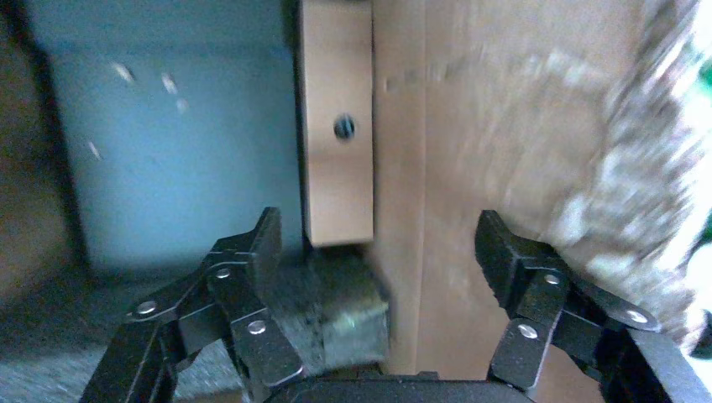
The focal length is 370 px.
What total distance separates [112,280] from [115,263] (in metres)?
0.015

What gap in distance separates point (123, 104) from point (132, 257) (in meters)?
0.124

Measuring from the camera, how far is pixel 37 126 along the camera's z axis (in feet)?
0.855

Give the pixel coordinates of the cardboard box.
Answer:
(338, 126)

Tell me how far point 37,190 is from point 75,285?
0.078 metres

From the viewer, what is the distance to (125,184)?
0.292 meters

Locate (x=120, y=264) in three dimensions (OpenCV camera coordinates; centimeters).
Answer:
(-19.8, 4.9, 30.3)

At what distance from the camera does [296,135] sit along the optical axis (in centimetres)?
31.2

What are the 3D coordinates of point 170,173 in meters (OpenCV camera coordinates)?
(-0.154, -0.026, 0.297)

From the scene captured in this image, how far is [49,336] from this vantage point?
0.231 metres

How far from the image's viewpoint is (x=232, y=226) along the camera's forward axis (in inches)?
12.38

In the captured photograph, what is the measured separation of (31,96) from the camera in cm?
25.6

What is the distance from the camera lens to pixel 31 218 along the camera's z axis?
257 millimetres

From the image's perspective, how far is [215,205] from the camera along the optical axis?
12.20 inches

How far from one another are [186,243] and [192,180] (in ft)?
0.179
